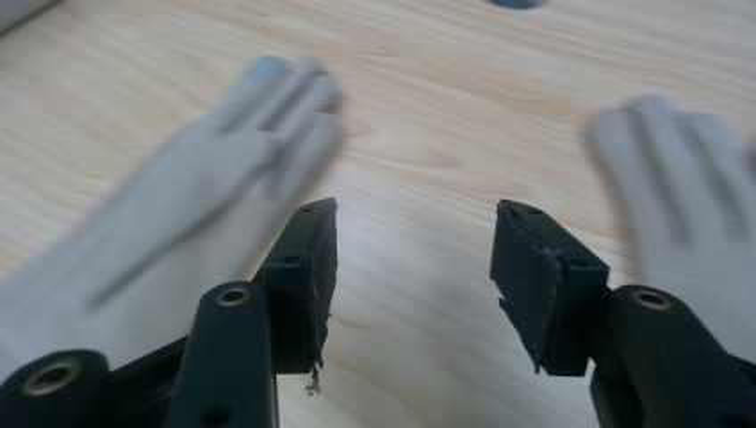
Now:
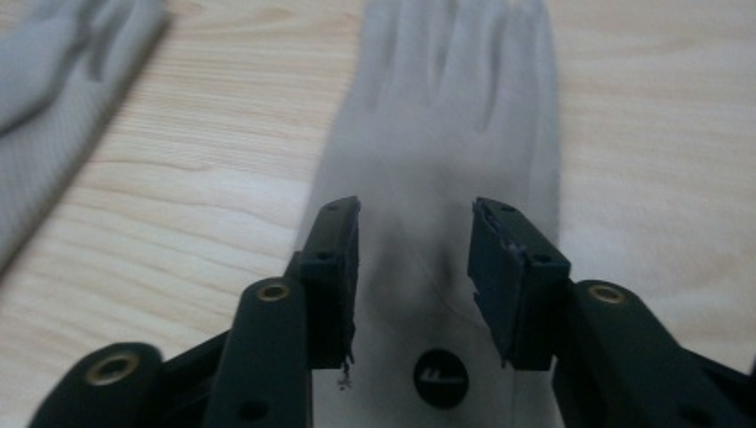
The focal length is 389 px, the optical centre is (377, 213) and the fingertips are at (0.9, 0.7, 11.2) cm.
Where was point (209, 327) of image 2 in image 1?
out of view
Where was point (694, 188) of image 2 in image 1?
out of view
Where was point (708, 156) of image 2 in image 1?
out of view
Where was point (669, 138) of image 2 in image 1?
out of view
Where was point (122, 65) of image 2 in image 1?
[296, 184]
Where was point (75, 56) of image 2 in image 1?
[261, 172]
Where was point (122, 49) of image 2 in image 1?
[299, 168]
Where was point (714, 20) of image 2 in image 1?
out of view
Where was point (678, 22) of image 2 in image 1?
out of view
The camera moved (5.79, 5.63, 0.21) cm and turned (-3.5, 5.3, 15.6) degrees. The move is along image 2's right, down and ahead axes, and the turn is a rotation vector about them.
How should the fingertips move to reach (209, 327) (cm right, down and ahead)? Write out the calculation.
Same point in image 1: out of view, so can't triangulate
Depth by eye: about 12.6 cm
Right of the camera = (x - centre x) * depth / focal length = (209 - 377) * 12.6 / 389 = -5.4 cm
Down from the camera = (y - centre y) * depth / focal length = (327 - 213) * 12.6 / 389 = 3.7 cm
From the fingertips = (right, down, depth) - fingertips = (-5.4, 3.7, 12.6) - (0.9, 0.7, 11.2) = (-6.3, 3.0, 1.4) cm
If I closed now, would that point be between the fingertips? no
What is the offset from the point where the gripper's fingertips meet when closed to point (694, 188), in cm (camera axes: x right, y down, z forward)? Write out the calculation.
Same point in image 1: out of view, so can't triangulate
Depth by eye: about 13.2 cm
Right of the camera: about 10.9 cm
Down from the camera: about -0.9 cm
From the fingertips = (right, down, depth) - fingertips = (10.9, -0.9, 13.2) - (0.9, 0.7, 11.2) = (10.0, -1.6, 2.0) cm
If I closed now, would that point be between the fingertips? no
